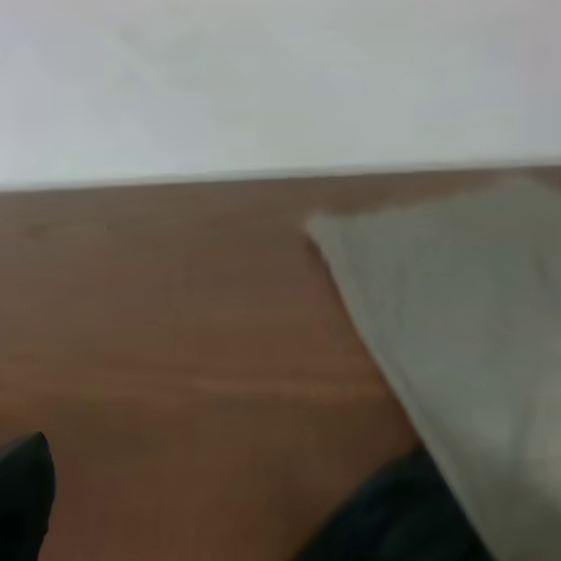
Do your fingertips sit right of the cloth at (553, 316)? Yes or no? no
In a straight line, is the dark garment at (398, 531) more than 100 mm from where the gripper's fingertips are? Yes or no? yes
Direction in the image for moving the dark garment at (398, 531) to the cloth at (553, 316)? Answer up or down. up
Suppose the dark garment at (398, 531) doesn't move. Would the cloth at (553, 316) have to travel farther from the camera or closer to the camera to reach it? closer
